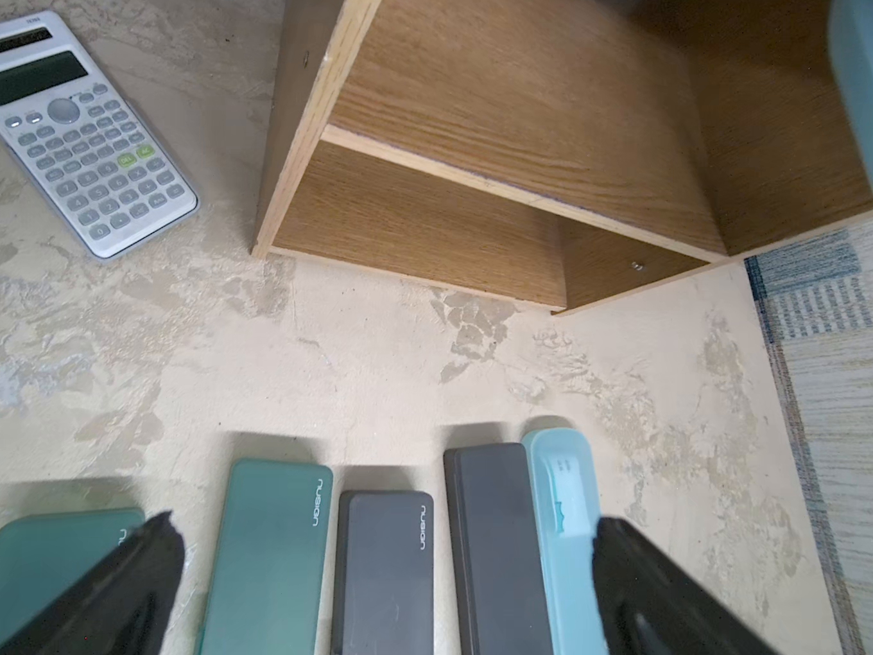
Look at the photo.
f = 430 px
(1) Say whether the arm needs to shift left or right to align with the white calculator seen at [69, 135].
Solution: The white calculator seen at [69, 135]? left.
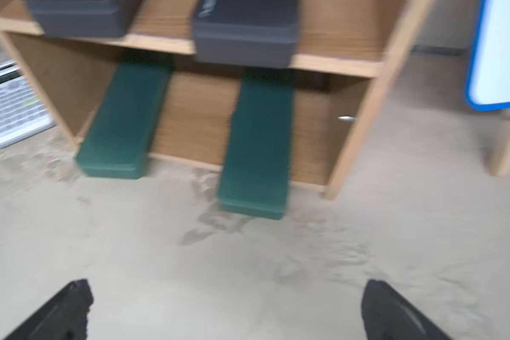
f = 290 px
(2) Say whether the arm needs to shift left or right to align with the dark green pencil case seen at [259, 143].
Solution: The dark green pencil case? right.
